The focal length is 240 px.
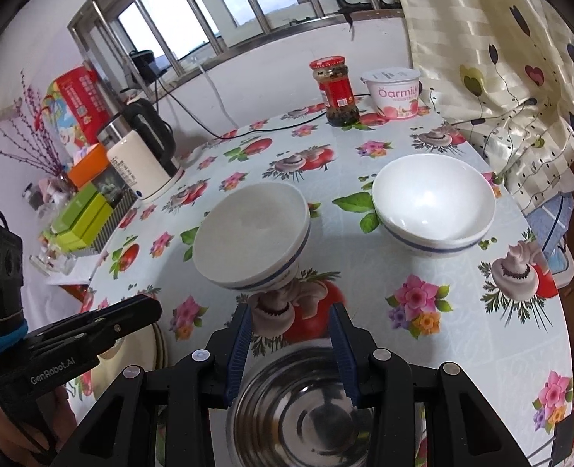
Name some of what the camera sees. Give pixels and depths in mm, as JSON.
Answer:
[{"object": "steel bowl", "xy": [303, 418], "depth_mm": 143}]

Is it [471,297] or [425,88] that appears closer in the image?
[471,297]

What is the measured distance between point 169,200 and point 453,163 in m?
0.51

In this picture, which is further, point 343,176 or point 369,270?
point 343,176

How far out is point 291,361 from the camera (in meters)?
0.15

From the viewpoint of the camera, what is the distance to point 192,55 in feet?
1.68

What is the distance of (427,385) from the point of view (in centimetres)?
5.8

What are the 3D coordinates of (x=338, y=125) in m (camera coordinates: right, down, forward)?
(0.098, -0.209, 0.418)

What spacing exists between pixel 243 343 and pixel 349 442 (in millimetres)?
126

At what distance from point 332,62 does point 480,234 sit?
1.160ft

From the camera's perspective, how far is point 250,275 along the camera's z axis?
167 millimetres

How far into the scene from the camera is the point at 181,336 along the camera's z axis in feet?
0.77

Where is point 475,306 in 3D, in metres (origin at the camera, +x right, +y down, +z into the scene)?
(0.158, 0.058, 0.146)

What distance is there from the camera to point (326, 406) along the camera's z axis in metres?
0.14

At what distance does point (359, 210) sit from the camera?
26.2 cm

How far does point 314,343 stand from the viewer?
14.6cm

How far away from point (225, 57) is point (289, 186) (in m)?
0.54

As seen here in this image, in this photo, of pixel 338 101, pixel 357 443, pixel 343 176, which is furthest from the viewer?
pixel 338 101
